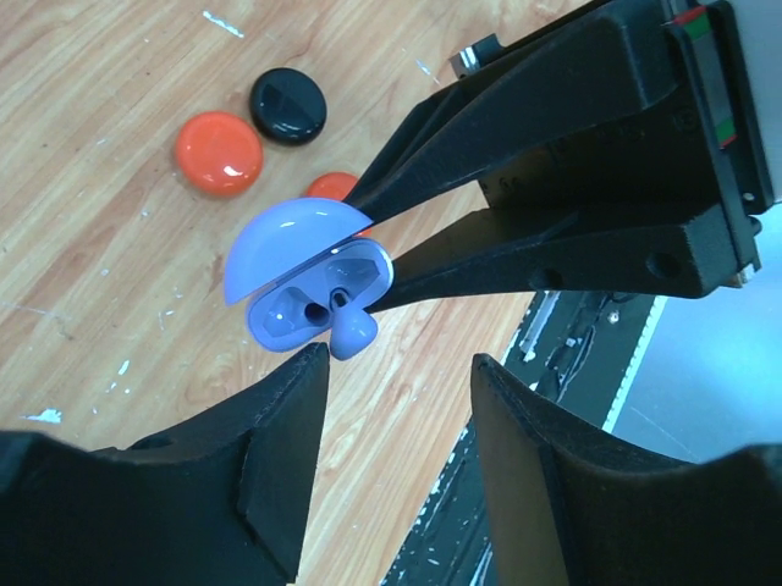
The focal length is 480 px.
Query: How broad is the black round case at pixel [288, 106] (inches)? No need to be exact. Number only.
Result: 2
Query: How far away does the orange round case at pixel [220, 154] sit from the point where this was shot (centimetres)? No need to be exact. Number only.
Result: 27
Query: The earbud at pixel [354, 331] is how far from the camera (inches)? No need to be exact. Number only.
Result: 5
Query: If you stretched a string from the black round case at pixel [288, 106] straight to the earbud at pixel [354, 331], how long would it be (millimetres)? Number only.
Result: 212
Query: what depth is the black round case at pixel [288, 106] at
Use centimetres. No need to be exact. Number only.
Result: 30
